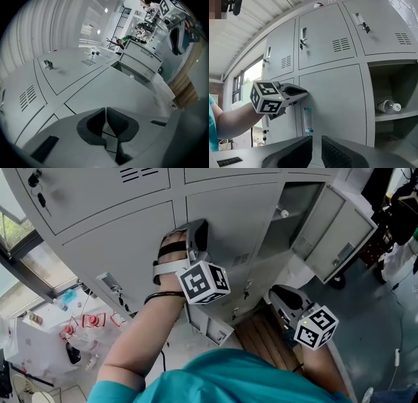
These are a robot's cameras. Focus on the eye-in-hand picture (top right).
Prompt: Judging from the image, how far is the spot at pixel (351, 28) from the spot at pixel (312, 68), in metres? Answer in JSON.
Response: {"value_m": 0.263}

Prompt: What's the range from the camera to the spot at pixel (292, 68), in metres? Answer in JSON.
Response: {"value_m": 0.406}

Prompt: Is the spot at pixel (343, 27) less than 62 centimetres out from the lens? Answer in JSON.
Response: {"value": true}

